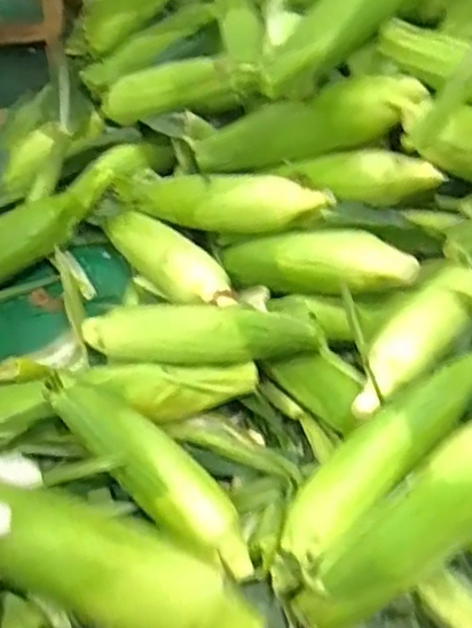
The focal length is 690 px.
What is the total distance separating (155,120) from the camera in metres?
0.762

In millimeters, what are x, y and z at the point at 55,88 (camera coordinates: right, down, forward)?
(-213, -268, 849)

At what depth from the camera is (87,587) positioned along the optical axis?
0.392 m

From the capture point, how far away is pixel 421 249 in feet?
2.080

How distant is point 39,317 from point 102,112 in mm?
262

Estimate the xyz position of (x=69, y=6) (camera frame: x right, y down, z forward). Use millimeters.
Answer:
(-216, -401, 935)

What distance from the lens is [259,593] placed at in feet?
1.700

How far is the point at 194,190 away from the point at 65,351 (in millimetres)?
207

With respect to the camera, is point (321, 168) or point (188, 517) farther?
point (321, 168)

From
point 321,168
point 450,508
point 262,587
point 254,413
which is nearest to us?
point 450,508

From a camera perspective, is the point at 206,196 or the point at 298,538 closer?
the point at 298,538

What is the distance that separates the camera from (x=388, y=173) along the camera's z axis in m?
0.639

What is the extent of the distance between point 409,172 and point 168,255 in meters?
0.244

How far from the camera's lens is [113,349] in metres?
0.652

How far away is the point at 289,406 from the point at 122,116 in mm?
407

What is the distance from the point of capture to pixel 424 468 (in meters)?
0.494

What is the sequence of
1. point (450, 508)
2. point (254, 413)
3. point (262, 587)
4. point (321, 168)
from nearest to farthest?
point (450, 508) → point (262, 587) → point (254, 413) → point (321, 168)

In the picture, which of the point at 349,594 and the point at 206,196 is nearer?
the point at 349,594

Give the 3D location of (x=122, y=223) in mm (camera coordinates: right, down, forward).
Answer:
(-117, -93, 728)

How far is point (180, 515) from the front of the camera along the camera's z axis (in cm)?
52.4

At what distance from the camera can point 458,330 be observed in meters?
0.568

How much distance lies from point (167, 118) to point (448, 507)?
50.0cm

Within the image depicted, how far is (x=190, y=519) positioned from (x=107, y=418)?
0.347 feet
